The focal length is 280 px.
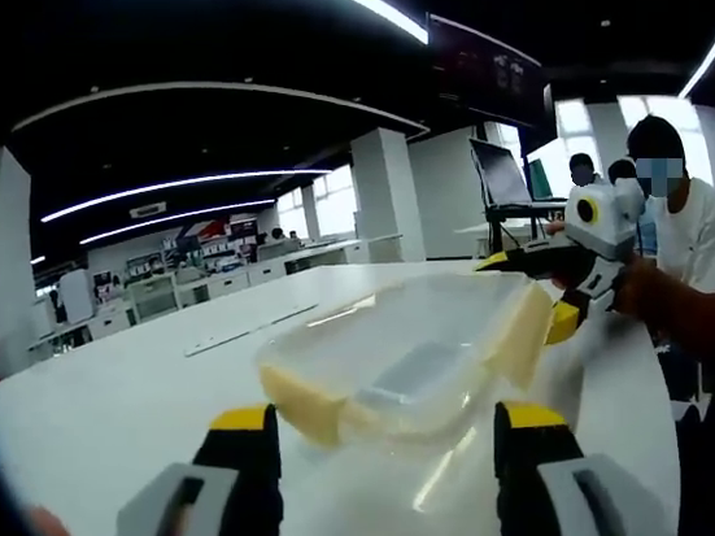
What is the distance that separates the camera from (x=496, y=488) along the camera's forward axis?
3.72 inches

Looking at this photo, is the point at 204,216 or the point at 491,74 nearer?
the point at 491,74

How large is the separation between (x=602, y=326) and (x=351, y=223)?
5619 millimetres

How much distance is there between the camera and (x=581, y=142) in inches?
115.98

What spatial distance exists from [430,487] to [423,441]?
0.076m

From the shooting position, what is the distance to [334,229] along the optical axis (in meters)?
5.921

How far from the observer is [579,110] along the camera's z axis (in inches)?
109.77

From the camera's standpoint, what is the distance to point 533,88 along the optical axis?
0.750 metres

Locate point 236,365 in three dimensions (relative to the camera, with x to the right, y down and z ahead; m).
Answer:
(-0.165, 0.127, 0.326)

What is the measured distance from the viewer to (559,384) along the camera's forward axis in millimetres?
157

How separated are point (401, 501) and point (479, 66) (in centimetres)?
104.9

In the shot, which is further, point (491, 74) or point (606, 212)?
point (491, 74)

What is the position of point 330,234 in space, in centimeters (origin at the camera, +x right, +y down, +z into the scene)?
(-60.2, -73.9, 596.4)

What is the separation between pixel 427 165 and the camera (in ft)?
16.356

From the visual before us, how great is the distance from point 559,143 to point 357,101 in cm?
329.9

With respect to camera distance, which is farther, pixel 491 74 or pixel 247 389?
pixel 491 74

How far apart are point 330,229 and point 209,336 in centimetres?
560.3

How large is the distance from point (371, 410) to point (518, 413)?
0.173 ft

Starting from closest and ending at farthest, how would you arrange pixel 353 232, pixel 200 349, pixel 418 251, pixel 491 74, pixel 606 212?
pixel 606 212, pixel 200 349, pixel 491 74, pixel 418 251, pixel 353 232

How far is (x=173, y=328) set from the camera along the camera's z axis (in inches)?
23.33

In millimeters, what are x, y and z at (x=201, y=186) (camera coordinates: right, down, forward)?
(-3427, -1795, 5098)

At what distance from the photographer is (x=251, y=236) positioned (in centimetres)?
527.7

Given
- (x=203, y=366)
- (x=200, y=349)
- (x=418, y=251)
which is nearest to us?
(x=203, y=366)
